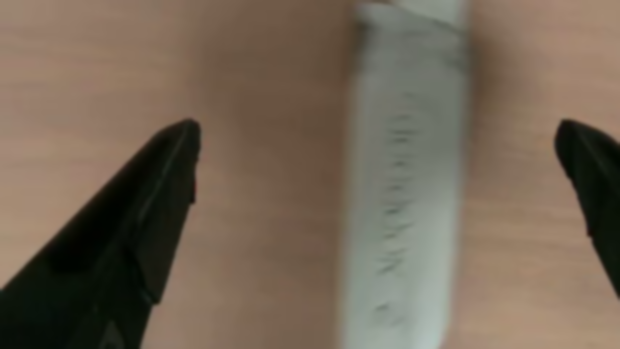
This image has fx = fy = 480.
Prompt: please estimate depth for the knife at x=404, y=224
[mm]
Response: 191 millimeters

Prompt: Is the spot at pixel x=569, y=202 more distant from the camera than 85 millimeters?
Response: Yes

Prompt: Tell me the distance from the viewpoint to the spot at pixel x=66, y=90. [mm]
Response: 216 millimeters

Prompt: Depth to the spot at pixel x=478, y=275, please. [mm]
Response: 201 millimeters

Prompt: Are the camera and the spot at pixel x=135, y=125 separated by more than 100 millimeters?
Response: Yes

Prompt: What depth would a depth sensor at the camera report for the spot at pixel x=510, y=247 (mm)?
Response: 201 millimeters

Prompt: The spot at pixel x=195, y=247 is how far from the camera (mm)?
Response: 207 millimeters

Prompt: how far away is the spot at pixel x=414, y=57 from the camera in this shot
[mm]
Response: 194 millimeters

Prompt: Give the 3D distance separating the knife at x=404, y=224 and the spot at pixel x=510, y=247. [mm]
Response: 51 millimeters

